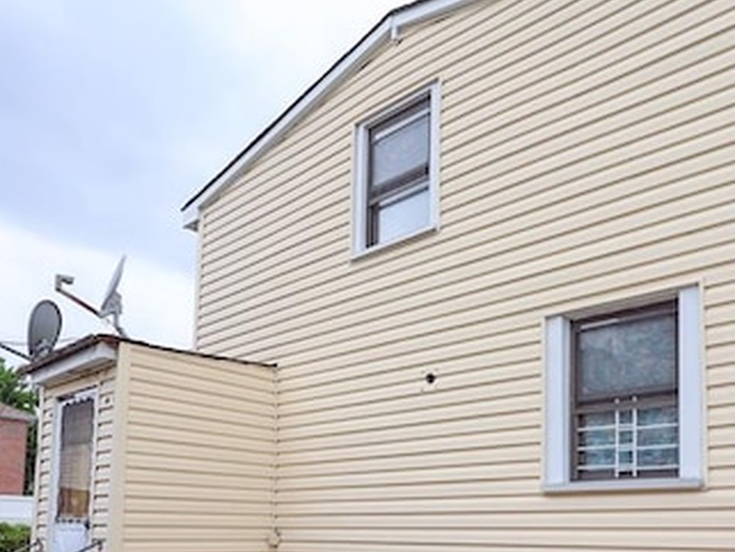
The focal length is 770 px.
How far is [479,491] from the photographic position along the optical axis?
18.5 feet

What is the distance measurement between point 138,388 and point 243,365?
113 cm

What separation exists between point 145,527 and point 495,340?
3.47m

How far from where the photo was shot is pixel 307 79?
8575 millimetres

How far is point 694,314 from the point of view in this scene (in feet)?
15.1

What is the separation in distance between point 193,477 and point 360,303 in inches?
86.7

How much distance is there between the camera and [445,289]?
6.35 m

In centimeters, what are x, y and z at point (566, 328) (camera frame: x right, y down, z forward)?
(143, 38, 540)

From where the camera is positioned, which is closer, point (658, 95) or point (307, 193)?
point (658, 95)

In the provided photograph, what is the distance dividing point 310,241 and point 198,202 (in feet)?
8.61

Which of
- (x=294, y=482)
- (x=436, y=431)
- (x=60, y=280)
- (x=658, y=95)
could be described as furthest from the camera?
(x=60, y=280)

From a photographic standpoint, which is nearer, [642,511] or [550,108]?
[642,511]

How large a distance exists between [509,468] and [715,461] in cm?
158

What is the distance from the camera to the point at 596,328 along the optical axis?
5303 mm

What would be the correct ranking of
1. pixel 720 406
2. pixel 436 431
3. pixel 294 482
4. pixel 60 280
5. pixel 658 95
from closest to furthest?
pixel 720 406 → pixel 658 95 → pixel 436 431 → pixel 294 482 → pixel 60 280

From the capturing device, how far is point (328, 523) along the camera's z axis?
7.03 meters

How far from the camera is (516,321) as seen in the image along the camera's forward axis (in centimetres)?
567

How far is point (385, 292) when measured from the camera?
694cm

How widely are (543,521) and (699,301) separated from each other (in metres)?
1.84

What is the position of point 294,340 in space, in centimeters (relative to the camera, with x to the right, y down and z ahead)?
(-72, 66, 799)

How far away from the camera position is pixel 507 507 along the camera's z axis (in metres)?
5.39

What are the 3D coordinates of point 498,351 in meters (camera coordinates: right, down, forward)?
(0.99, 0.57, 5.76)

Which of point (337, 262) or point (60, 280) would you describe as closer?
point (337, 262)
